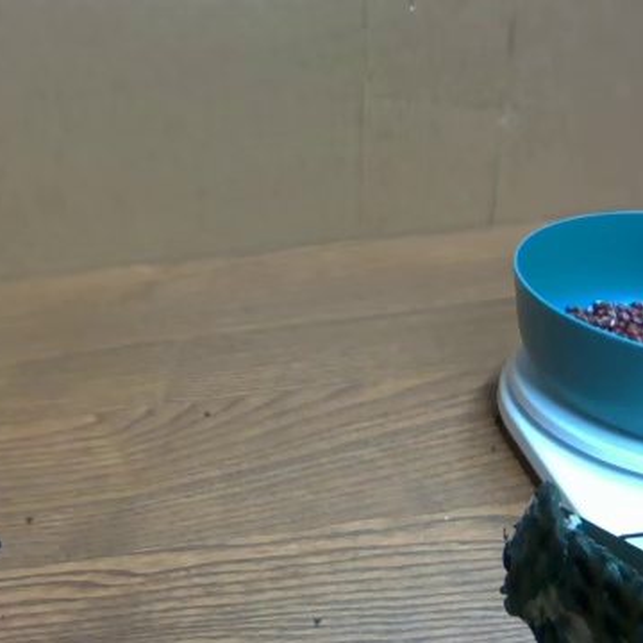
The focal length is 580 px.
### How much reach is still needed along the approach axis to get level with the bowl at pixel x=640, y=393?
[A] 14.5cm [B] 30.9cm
A

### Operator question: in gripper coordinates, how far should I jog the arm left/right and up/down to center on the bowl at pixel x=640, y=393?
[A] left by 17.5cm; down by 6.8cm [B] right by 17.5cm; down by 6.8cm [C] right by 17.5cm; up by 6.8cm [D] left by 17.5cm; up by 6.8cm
B

